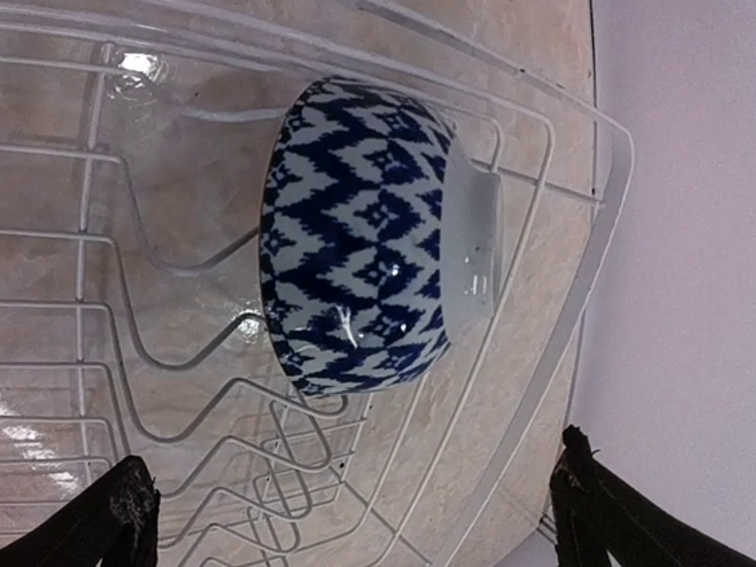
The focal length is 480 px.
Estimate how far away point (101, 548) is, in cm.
7.0
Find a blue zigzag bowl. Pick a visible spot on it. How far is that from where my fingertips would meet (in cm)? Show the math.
Where the fingertips would meet: pixel (351, 483), depth ≈ 9.4 cm
Blue zigzag bowl: pixel (381, 241), depth ≈ 12.0 cm
Ahead = object depth − fingertip depth = 12.0 − 9.4 = 2.6 cm
Right of the fingertips ≈ 0.8 cm
Down from the fingertips ≈ -5.3 cm
Distance = √(ahead² + right² + down²) = √(2.6² + 0.8² + (-5.3)²) = 6.0 cm
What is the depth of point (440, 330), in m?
0.137
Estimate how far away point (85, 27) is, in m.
0.151
